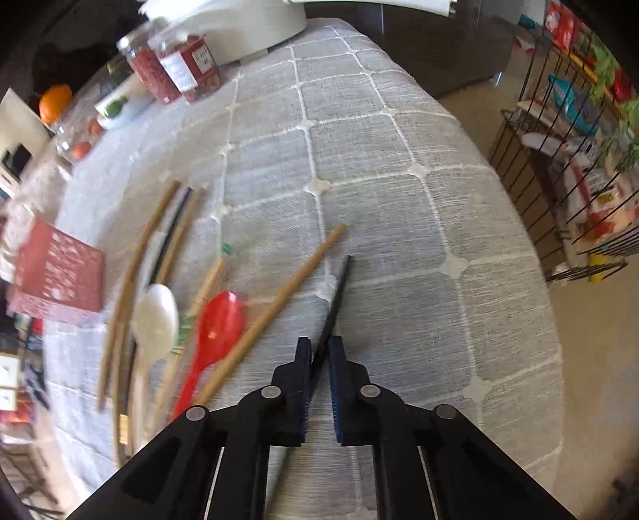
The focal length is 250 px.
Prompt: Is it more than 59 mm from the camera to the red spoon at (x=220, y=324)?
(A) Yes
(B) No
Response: (A) Yes

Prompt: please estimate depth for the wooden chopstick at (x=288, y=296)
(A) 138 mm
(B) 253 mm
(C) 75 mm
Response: (A) 138 mm

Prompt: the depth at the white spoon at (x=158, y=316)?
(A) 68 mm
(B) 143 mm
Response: (B) 143 mm

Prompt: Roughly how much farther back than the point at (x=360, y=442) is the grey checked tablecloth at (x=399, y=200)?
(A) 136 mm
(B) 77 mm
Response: (B) 77 mm

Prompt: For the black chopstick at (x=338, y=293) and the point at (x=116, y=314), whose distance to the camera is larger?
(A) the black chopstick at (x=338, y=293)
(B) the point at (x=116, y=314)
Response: (B) the point at (x=116, y=314)

